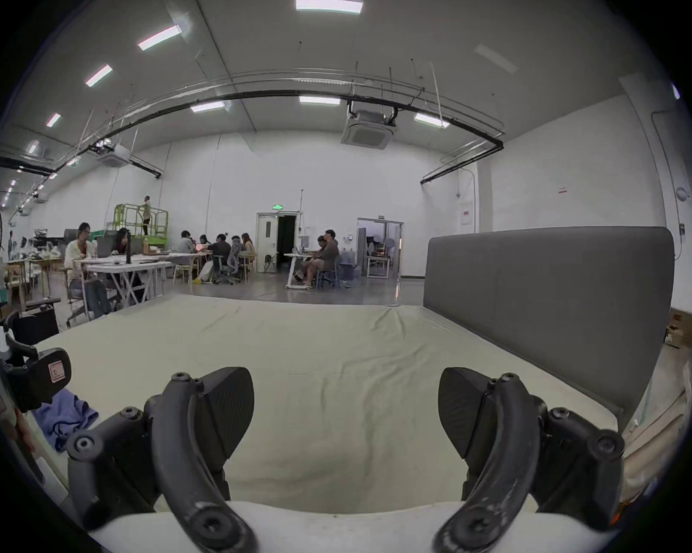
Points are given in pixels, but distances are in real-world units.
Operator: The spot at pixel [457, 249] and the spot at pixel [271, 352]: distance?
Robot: Looks like 108.9 centimeters.
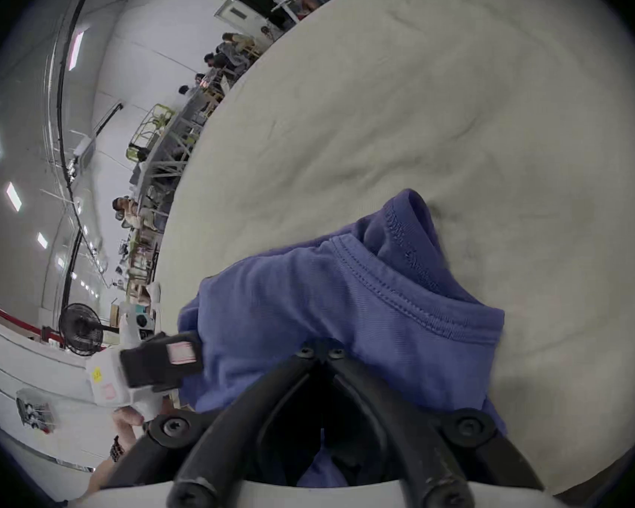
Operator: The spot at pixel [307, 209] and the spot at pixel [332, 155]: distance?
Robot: Looks like 5.4 centimeters.
